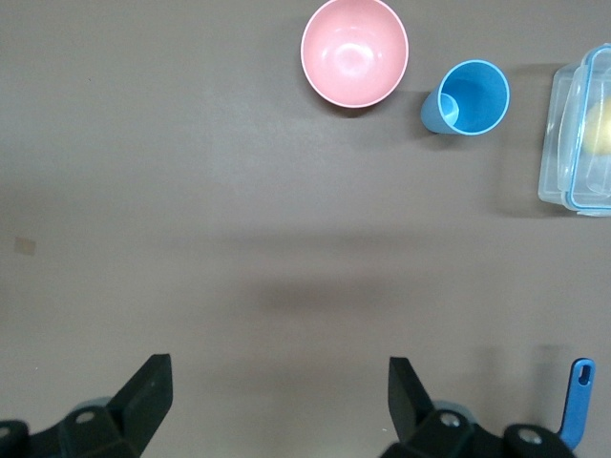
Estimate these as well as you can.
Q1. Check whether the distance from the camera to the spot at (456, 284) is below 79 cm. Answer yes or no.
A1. Yes

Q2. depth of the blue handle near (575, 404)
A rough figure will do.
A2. 50 cm

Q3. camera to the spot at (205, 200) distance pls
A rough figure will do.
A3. 54 cm

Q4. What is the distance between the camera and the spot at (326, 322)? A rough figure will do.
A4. 57 cm

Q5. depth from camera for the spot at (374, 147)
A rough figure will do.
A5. 53 cm

